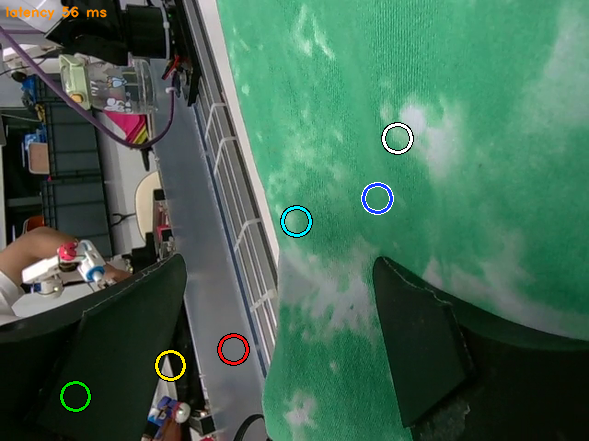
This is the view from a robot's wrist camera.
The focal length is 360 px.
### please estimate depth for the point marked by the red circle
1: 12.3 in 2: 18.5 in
2: 18.5 in

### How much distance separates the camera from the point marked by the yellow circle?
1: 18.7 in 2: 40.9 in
2: 40.9 in

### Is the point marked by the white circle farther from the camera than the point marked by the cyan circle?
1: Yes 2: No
2: No

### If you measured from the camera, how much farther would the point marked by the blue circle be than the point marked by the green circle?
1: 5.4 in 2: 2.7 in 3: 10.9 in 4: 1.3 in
2: 2.7 in

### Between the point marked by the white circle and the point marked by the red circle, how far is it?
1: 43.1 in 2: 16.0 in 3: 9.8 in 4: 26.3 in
2: 16.0 in

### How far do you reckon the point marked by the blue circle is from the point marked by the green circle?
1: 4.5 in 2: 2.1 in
1: 4.5 in

